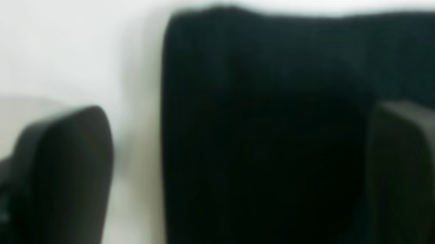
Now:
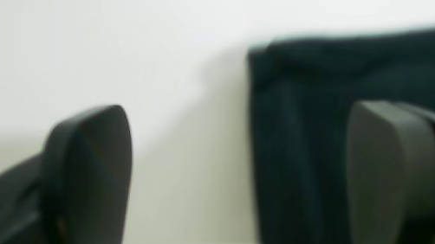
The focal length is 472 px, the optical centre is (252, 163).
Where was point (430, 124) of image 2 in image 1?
on the gripper
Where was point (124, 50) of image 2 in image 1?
out of view
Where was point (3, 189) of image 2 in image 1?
on the gripper
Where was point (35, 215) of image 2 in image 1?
on the gripper
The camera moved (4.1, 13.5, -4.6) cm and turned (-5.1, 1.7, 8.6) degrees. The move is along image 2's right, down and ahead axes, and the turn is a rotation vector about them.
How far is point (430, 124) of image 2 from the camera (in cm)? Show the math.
Same point in image 1: it moves with the camera, so can't triangulate
Depth by eye ≈ 8.6 cm
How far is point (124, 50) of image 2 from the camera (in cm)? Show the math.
Same point in image 1: out of view, so can't triangulate
Depth by eye ≈ 18.2 cm
